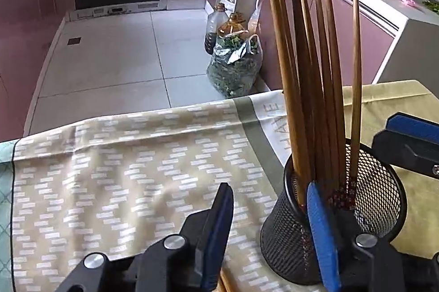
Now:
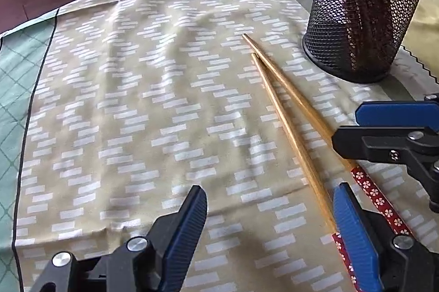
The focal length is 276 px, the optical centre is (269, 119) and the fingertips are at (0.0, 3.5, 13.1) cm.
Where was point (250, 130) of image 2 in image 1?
out of view
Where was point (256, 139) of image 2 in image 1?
out of view
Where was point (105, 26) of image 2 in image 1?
[63, 193]
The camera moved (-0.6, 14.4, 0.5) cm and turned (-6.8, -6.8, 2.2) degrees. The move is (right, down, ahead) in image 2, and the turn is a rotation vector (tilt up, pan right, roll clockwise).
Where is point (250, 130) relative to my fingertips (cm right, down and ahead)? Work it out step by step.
Same point in image 1: out of view, so can't triangulate
Depth ≈ 16.6 cm
Right of the camera = (x − centre x) × depth ÷ focal length = (250 − 269) × 16.6 ÷ 276 = -1.1 cm
Down from the camera = (y − centre y) × depth ÷ focal length = (130 − 119) × 16.6 ÷ 276 = 0.7 cm
From the fingertips = (right, down, depth) − fingertips = (-1.1, 0.7, 16.6) − (0.0, 3.5, 13.1) = (-1.1, -2.8, 3.5) cm
Is that point where the fingertips would close? no
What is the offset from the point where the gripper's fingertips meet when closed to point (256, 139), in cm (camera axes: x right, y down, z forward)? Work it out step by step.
Same point in image 1: out of view, so can't triangulate
Depth ≈ 16.2 cm
Right of the camera = (x − centre x) × depth ÷ focal length = (256 − 269) × 16.2 ÷ 276 = -0.8 cm
Down from the camera = (y − centre y) × depth ÷ focal length = (139 − 119) × 16.2 ÷ 276 = 1.2 cm
From the fingertips = (right, down, depth) − fingertips = (-0.8, 1.2, 16.2) − (0.0, 3.5, 13.1) = (-0.8, -2.3, 3.1) cm
Is that point where the fingertips would close? no
